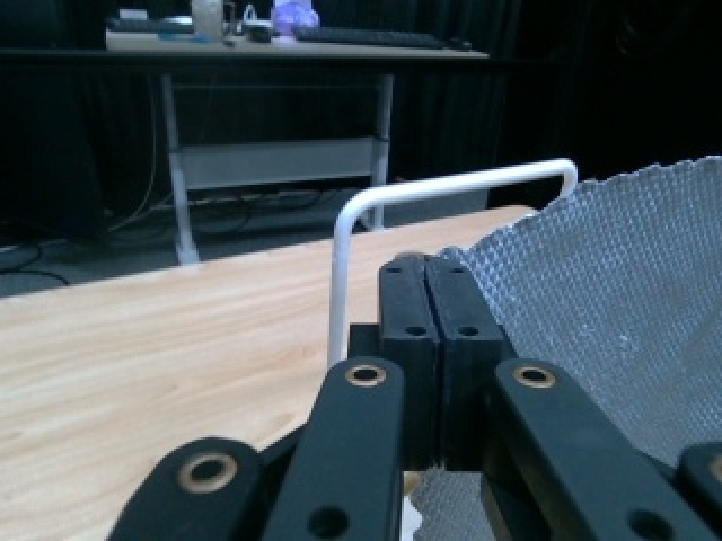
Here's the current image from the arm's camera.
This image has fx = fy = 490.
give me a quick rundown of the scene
A black two-fingered gripper reaches over a light wood-grain tabletop, next to a bent white rod and a grey textured sheet. Behind it is a desk with a keyboard and some small items on top, set against dark curtains.
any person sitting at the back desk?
No, nobody is visible at the desk.
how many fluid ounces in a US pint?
There are 16 US fluid ounces in a US pint.
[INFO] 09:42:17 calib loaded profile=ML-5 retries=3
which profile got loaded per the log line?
ML-5
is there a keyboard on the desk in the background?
Yes, there is.
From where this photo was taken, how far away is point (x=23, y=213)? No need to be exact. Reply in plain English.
The depth is 1.6 m.
